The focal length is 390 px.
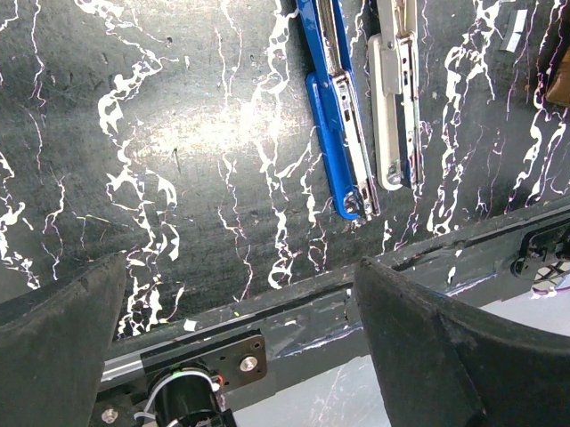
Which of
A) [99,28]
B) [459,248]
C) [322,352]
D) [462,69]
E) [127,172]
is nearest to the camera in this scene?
[99,28]

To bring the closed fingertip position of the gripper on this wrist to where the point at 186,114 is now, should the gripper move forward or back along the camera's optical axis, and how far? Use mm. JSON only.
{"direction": "forward", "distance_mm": 142}

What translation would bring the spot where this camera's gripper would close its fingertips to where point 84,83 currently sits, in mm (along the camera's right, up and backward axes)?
(-118, 108, -101)

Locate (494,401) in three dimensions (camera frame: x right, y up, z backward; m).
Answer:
(0.037, -0.033, -0.071)

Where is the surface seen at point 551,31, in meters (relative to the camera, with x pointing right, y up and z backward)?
(0.279, 0.191, -0.434)

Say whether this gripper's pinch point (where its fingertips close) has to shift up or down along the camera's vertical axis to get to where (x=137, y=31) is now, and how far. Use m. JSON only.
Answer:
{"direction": "up", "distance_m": 0.143}

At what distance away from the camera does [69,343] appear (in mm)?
97

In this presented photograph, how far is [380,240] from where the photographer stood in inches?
17.61

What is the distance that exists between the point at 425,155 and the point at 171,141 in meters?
0.270

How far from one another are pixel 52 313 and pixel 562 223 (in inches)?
26.90

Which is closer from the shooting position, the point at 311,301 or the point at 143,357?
the point at 143,357

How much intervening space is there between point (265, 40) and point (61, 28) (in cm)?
14.4

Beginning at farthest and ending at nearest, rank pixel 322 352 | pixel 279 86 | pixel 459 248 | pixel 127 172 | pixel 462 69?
pixel 459 248, pixel 322 352, pixel 462 69, pixel 279 86, pixel 127 172

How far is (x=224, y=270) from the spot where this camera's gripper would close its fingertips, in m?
0.225

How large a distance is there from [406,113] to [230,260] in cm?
20.7

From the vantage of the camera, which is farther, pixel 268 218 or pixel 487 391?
pixel 268 218

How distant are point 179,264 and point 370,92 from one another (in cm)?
23.3

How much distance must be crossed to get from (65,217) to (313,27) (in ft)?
0.773

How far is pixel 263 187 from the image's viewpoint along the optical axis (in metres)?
0.348

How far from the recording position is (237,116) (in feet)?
1.017

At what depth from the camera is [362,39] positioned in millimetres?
335

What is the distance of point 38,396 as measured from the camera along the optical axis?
8.2 cm

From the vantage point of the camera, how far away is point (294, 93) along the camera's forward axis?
326 mm

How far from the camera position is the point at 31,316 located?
0.080 metres

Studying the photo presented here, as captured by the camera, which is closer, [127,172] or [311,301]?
[127,172]

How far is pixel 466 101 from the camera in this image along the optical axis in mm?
420

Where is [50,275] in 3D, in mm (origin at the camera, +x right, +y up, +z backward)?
(-188, -50, -290)
